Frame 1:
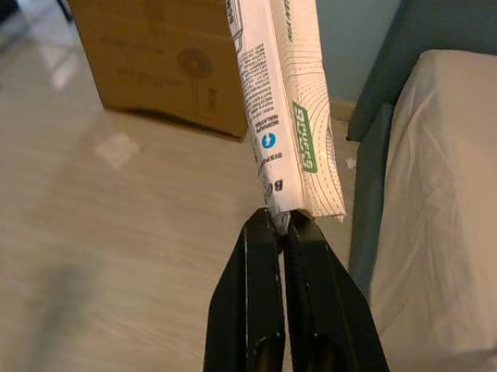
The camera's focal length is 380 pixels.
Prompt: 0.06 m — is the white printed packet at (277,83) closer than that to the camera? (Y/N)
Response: N

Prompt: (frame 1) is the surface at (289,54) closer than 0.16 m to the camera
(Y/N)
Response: Y

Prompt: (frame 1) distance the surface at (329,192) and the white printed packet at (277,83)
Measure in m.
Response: 0.036 m

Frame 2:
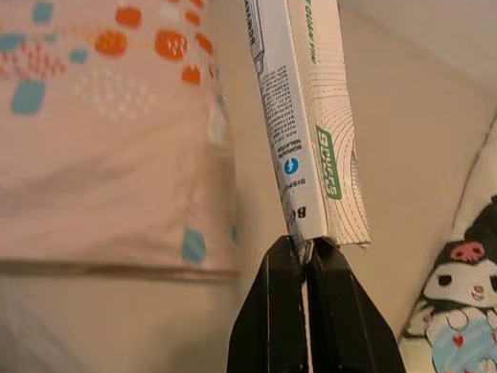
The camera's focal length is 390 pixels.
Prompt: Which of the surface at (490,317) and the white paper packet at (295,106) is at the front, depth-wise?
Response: the white paper packet at (295,106)

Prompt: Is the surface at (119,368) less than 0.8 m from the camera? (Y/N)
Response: Y

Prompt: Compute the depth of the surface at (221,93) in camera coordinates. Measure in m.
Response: 0.420 m

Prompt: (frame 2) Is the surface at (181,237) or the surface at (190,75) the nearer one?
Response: the surface at (181,237)

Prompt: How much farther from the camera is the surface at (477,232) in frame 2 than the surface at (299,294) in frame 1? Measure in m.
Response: 0.385 m

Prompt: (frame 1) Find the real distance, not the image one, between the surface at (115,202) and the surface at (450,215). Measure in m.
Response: 0.729 m

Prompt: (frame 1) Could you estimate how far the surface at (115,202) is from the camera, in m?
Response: 0.922 m

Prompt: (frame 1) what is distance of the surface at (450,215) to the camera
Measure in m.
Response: 0.493 m

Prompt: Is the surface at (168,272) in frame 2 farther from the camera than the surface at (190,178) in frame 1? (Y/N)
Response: N

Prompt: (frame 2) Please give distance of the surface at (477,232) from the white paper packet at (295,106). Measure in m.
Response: 0.446 m

